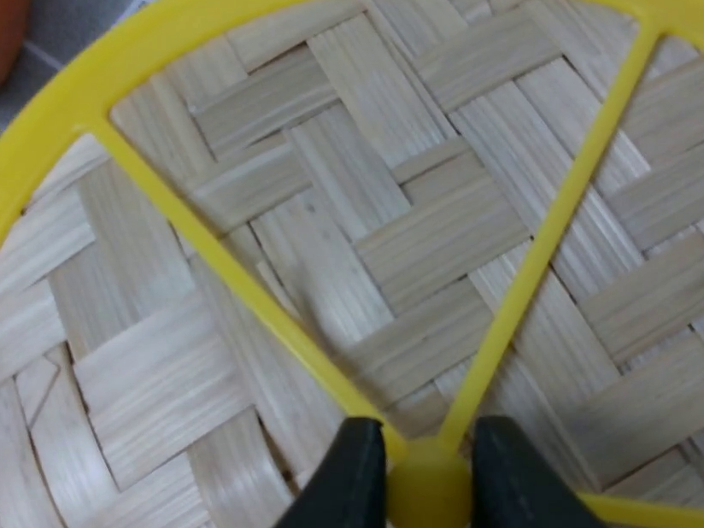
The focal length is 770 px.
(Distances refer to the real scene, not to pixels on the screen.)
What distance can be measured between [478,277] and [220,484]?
5.9cm

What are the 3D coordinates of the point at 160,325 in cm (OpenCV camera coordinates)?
(-3.6, 1.1, 14.8)

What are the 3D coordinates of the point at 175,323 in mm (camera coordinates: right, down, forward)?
(-33, 11, 147)

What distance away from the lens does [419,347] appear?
131 mm

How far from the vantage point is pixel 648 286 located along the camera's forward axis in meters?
0.130

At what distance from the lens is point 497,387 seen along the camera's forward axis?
0.130 m

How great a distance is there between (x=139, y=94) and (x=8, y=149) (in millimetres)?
30

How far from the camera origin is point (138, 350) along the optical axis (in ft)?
0.489

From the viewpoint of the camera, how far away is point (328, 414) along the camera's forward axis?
0.446ft

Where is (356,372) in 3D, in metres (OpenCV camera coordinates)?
(0.001, 0.019, 0.134)

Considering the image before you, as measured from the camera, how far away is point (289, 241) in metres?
0.138

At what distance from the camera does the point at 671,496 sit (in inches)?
4.83

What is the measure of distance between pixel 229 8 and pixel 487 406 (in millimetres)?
96

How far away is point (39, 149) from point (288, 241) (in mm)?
62

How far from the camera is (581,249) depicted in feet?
0.434

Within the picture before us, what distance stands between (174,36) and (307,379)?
0.078 meters

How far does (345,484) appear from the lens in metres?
0.093

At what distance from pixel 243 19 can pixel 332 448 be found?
0.096 meters
